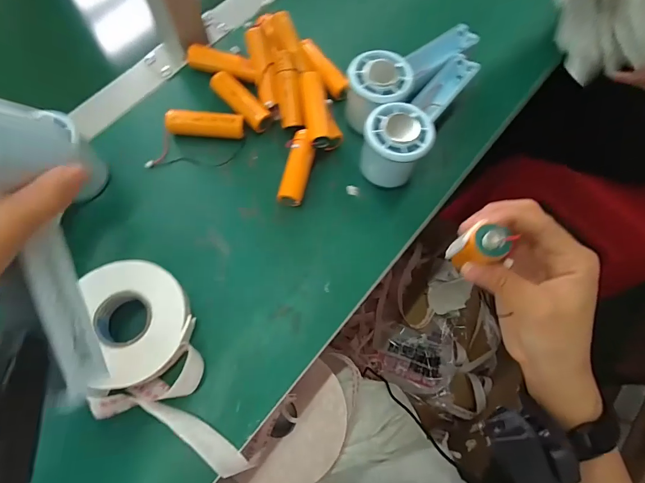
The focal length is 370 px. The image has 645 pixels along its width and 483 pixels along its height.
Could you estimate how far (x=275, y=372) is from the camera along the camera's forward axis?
0.301m

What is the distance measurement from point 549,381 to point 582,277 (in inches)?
2.86

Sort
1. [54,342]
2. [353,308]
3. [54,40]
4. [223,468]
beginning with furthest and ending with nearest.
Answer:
[54,40] > [353,308] > [223,468] > [54,342]

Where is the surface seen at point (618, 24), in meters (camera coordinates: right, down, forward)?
(0.271, -0.199, 0.339)

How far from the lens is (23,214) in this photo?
16.1 centimetres

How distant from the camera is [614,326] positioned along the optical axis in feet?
3.410

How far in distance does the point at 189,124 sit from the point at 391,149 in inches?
7.51

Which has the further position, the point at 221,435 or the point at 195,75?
the point at 195,75

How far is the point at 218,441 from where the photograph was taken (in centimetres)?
27.6

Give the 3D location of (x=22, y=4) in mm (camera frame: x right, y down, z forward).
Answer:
(-398, -314, 491)

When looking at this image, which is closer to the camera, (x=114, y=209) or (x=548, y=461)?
(x=548, y=461)

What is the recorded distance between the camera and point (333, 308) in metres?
0.319

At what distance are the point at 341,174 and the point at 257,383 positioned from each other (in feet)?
0.671

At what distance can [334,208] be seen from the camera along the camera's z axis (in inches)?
13.85

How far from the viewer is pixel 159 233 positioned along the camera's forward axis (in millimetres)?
334

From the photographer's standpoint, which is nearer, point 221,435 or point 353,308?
point 221,435

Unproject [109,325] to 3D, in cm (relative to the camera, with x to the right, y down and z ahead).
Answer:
(-17.2, 6.8, 29.9)

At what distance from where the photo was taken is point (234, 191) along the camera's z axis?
0.352 meters

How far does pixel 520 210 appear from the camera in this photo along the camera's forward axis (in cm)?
23.2

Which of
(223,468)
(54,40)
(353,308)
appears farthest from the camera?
(54,40)

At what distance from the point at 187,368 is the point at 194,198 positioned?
0.155 meters

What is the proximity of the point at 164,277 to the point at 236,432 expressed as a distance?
0.439 ft

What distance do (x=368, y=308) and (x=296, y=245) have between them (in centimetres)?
53.7
